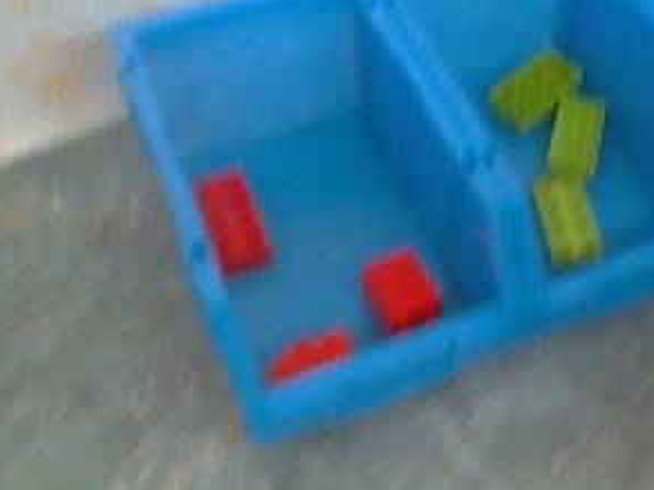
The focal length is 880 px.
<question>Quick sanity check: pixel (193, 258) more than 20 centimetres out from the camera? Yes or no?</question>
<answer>yes</answer>
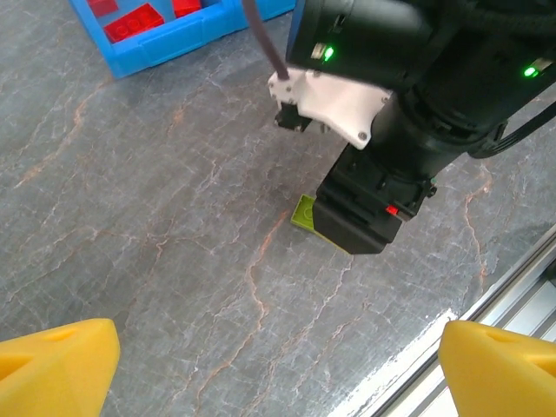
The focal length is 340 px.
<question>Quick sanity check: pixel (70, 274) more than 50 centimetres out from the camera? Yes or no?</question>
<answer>no</answer>
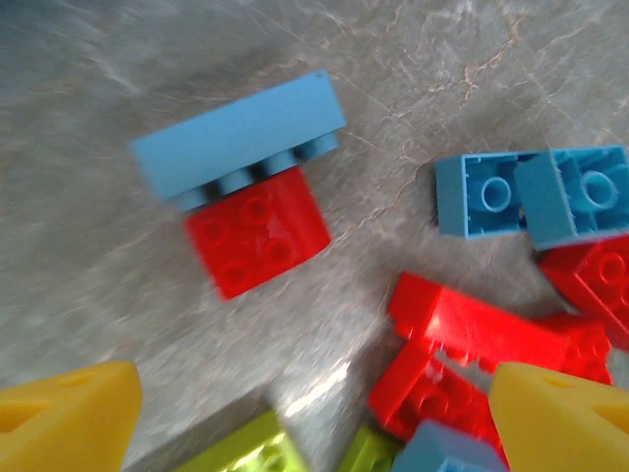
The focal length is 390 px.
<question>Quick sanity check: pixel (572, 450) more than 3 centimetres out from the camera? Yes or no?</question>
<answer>yes</answer>
